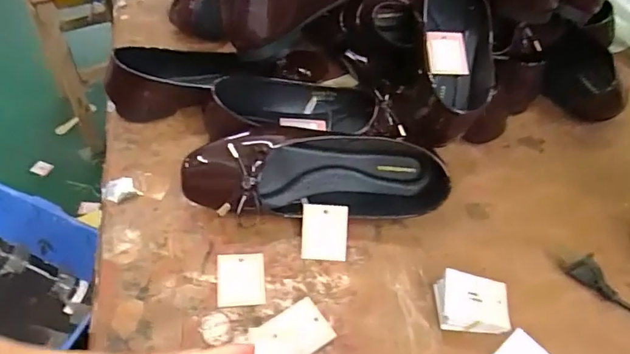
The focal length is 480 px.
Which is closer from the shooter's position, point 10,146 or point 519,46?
point 519,46

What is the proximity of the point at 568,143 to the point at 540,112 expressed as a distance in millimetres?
53

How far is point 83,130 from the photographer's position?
1.432m

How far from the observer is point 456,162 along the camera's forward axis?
0.525 meters

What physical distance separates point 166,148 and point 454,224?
0.307 m

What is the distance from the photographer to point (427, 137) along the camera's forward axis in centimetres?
46.7

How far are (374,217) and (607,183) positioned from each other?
273 millimetres

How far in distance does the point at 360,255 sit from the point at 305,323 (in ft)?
0.278

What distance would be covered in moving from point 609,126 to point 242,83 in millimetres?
442

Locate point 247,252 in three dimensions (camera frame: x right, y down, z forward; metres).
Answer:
(-0.061, 0.069, 0.432)

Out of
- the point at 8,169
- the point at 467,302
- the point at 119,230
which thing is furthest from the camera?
the point at 8,169

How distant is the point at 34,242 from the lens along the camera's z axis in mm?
1112

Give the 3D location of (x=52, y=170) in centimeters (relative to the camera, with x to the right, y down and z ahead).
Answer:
(-74.4, -2.0, 135.3)

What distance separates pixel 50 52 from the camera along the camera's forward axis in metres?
1.214

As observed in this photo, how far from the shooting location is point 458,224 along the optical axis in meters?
0.468

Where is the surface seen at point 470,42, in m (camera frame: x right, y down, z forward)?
(0.169, -0.147, 0.520)

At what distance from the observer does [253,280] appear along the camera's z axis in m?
0.415

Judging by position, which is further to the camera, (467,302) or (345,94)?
(345,94)

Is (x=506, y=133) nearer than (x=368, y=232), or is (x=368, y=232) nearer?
(x=368, y=232)

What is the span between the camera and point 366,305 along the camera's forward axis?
0.408 metres

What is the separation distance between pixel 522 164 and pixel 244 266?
0.327 m

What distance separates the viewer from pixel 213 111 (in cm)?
52.2

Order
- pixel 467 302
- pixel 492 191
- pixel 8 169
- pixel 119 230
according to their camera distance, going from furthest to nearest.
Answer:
pixel 8 169 → pixel 492 191 → pixel 119 230 → pixel 467 302
